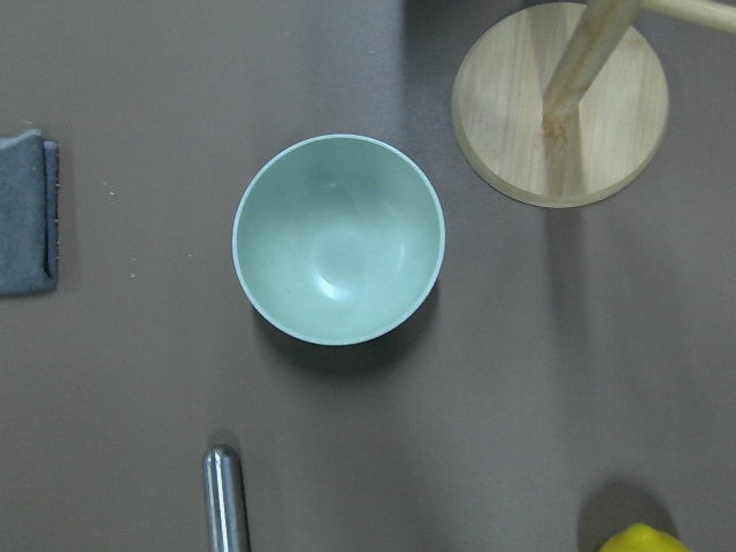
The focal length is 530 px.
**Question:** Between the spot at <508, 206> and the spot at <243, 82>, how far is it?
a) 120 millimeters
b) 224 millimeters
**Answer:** b

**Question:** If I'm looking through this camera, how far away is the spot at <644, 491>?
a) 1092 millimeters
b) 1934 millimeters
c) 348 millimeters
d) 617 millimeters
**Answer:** c

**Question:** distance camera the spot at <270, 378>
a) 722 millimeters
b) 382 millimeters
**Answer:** b

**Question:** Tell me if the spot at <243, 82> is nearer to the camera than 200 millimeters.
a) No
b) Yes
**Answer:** a

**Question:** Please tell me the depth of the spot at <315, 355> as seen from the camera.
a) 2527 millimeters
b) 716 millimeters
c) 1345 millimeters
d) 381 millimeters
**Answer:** d

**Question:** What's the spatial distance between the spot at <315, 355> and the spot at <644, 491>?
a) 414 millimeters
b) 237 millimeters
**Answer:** b

